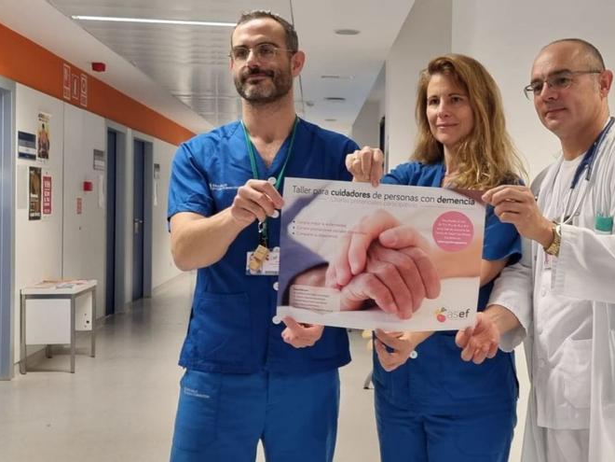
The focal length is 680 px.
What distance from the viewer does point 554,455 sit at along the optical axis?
177cm

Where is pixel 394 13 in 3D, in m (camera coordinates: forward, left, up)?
(5.05, -0.65, 1.62)

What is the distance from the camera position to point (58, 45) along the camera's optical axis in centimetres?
634

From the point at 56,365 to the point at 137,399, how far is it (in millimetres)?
1432

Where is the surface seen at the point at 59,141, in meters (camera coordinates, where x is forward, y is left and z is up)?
(6.60, 2.37, 0.86)

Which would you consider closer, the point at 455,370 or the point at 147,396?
the point at 455,370

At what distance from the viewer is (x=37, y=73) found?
20.5 ft

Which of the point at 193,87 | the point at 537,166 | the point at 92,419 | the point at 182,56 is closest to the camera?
the point at 537,166

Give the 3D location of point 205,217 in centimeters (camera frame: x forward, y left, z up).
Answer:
(170, 25, 3)

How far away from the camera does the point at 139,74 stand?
25.5 feet

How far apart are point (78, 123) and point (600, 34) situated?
18.6 ft

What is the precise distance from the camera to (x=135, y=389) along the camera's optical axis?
5.16 meters

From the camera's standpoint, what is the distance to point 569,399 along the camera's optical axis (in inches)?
65.6

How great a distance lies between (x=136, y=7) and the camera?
4782 mm

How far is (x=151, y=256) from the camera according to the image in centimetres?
1050

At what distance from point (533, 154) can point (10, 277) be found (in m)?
4.26

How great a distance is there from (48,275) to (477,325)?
5552 mm

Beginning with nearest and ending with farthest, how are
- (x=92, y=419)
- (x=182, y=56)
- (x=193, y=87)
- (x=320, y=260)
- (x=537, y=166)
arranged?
1. (x=320, y=260)
2. (x=537, y=166)
3. (x=92, y=419)
4. (x=182, y=56)
5. (x=193, y=87)

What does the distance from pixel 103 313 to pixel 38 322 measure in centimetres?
269

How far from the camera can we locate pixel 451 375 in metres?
1.72

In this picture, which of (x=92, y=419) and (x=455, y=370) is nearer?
(x=455, y=370)

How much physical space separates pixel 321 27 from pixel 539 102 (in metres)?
4.01

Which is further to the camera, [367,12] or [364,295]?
[367,12]
